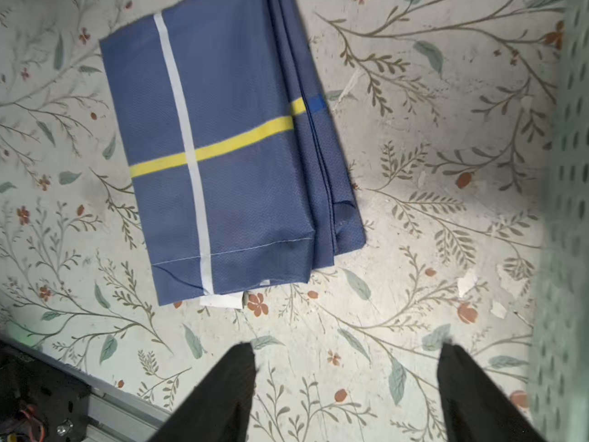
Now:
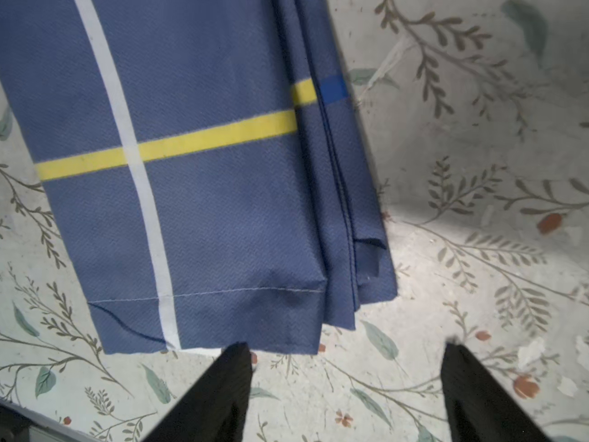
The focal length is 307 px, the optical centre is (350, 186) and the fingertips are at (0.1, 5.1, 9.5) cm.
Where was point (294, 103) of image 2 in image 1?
[291, 113]
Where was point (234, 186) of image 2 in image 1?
[254, 171]
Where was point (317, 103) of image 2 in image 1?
[306, 112]
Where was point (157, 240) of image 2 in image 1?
[202, 215]
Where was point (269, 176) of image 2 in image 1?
[276, 161]
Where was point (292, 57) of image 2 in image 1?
[290, 86]
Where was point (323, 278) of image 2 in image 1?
[312, 229]
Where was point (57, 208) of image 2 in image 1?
[140, 195]
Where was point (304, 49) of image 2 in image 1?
[297, 81]
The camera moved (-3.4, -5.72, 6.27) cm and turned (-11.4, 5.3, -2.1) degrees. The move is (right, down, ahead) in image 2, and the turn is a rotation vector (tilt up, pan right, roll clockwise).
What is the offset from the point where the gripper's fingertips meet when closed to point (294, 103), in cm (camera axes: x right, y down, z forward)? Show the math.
In image 1: (291, 113)
Lens distortion: small
Without the rotation = (291, 113) rotated by (11.4, -5.3, 2.1) degrees = (260, 39)
Parallax in y = 39 - 103 = -64 px
Pixels from centre = 39 - 186 = -147 px
Depth = (focal length * move down - pixels from centre * move ahead) / parallax = (307 * (-5.72) - (-147) * 6.27) / (-64) = (-1756.04 - (-921.69)) / (-64) = -834.35 / (-64) = 13.0 cm
Right of the camera ~ -2.4 cm
Down from the camera ~ -3.3 cm
From the fingertips = (right, down, depth) - fingertips = (-2.4, -3.3, 13.0) - (0.1, 5.1, 9.5) = (-2.5, -8.4, 3.5) cm
Would the fingertips close on that exact spot? no
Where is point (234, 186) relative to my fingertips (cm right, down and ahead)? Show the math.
In image 1: (254, 171)
Lens distortion: small
Without the rotation = (254, 171) rotated by (11.4, -5.3, 2.1) degrees = (220, 102)
Parallax in y = 102 - 186 = -84 px
Pixels from centre = 102 - 186 = -84 px
Depth = (focal length * move down - pixels from centre * move ahead) / parallax = (307 * (-5.72) - (-84) * 6.27) / (-84) = (-1756.04 - (-526.68)) / (-84) = -1229.36 / (-84) = 14.6 cm
Right of the camera = (x - centre x) * depth / focal length = (234 - 350) * 14.6 / 307 = -5.5 cm
Down from the camera = (y - centre y) * depth / focal length = (186 - 186) * 14.6 / 307 = 0.0 cm
From the fingertips = (right, down, depth) - fingertips = (-5.5, 0.0, 14.6) - (0.1, 5.1, 9.5) = (-5.6, -5.1, 5.1) cm
Would the fingertips close on that exact spot? no
